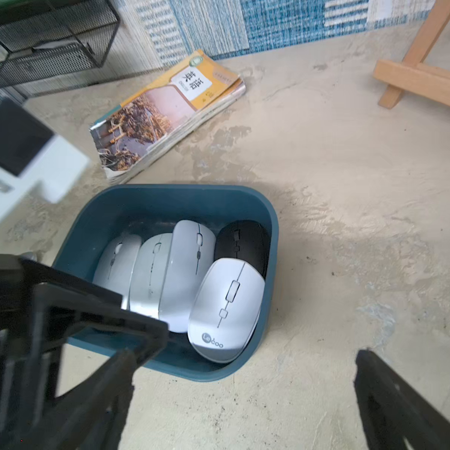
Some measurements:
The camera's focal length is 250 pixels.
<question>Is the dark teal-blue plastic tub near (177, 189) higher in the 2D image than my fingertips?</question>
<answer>Yes.</answer>
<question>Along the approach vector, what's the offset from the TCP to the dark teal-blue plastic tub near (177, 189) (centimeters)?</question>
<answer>Still 20.5 centimeters.</answer>
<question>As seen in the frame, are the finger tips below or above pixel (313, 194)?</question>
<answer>In the frame, the finger tips are below pixel (313, 194).</answer>
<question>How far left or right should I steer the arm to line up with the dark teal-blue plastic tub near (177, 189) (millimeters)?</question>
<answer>Just about 77 millimeters left.</answer>
